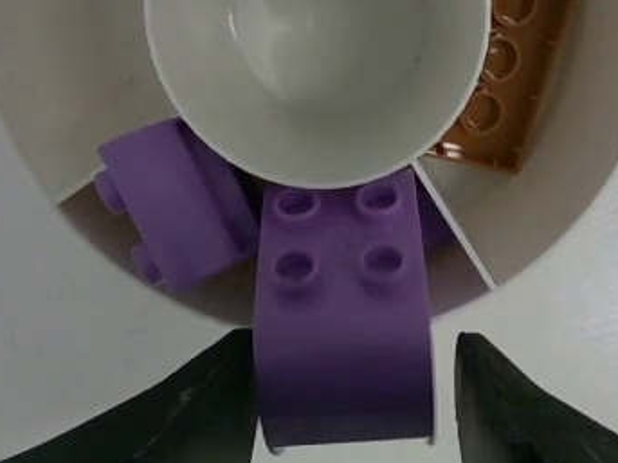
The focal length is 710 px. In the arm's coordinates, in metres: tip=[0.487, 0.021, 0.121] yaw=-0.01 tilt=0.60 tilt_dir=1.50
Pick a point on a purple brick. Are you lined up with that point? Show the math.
Purple brick: pixel (343, 312)
Spot straight below the gripper: (355, 344)
Offset right in the image ≈ -0.002 m
Offset up in the image ≈ 0.014 m
Image right, in the arm's axes = (cos(yaw), sin(yaw)) = (cos(-0.01), sin(-0.01)) = (1.000, -0.010)
Image up, in the arm's axes = (-sin(yaw), cos(yaw)) = (0.010, 1.000)
Move = offset right × image right + offset up × image up = -0.002 × (1.000, -0.010) + 0.014 × (0.010, 1.000) = (-0.002, 0.014) m
Target = tip + move = (0.487, 0.021) + (-0.002, 0.014) = (0.485, 0.035) m
Length of the move = √((-0.002)² + 0.014²) = 0.014 m
Lined up (within 0.02 m)? 0.014 < 0.02, so yes
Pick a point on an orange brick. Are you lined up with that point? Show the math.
Orange brick: pixel (519, 51)
Spot straight below the gripper: (355, 344)
Offset right in the image ≈ 0.046 m
Offset up in the image ≈ 0.060 m
Image right, in the arm's axes = (cos(yaw), sin(yaw)) = (cos(-0.01), sin(-0.01)) = (1.000, -0.010)
Image up, in the arm's axes = (-sin(yaw), cos(yaw)) = (0.010, 1.000)
Move = offset right × image right + offset up × image up = 0.046 × (1.000, -0.010) + 0.060 × (0.010, 1.000) = (0.047, 0.060) m
Target = tip + move = (0.487, 0.021) + (0.047, 0.060) = (0.534, 0.081) m
Length of the move = √(0.047² + 0.060²) = 0.076 m
Lined up (within 0.02 m)? 0.076 ≥ 0.02, so no
